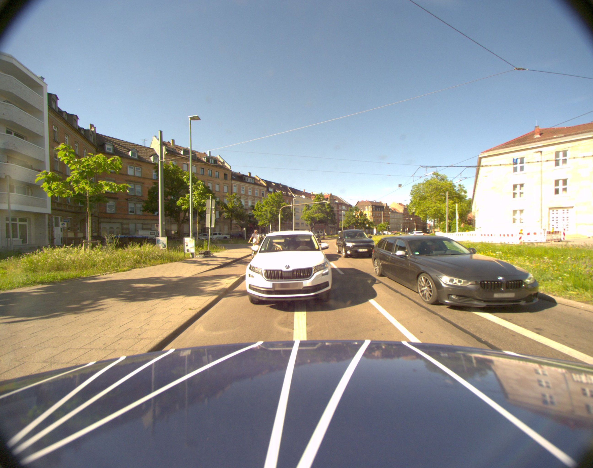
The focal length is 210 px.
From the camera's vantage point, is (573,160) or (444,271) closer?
(444,271)

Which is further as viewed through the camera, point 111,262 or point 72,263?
point 111,262

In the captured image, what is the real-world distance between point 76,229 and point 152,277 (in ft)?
110

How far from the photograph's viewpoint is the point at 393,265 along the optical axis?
5823 mm

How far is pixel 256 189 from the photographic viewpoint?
2482 inches

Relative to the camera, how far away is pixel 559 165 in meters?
26.2

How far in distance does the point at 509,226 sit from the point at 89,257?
43185 mm

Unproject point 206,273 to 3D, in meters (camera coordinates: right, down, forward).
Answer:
(-3.89, 1.58, 8.84)

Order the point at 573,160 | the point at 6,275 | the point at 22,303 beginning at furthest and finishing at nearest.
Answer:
the point at 573,160
the point at 6,275
the point at 22,303

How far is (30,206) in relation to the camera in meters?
21.3

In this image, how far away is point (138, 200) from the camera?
39.8 meters

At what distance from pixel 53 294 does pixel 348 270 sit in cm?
926

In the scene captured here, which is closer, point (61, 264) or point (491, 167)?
point (61, 264)

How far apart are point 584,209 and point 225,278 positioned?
41053 millimetres

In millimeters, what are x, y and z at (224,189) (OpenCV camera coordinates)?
(-19258, -12182, 54447)

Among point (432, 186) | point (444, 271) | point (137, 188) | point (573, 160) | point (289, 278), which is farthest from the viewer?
point (432, 186)

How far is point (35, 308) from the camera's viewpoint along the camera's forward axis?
446cm

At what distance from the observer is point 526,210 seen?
1099 inches

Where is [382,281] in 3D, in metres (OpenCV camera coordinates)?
(2.80, 1.50, 6.90)

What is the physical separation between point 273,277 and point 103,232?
4658 centimetres

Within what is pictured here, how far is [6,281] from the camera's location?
6.92 metres

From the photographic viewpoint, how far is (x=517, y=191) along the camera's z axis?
2849 centimetres

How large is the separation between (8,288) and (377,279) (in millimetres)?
10796
